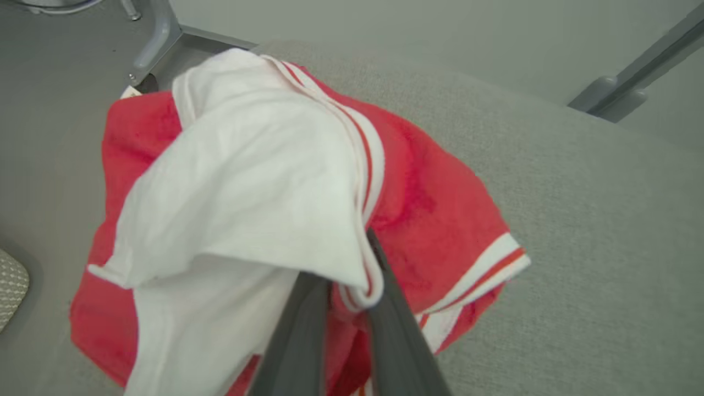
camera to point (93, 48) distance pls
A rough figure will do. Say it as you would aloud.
sixty-nine centimetres
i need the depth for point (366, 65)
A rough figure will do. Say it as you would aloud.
twenty-seven centimetres
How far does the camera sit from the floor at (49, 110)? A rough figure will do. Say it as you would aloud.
fifty-nine centimetres
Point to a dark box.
dark box not visible
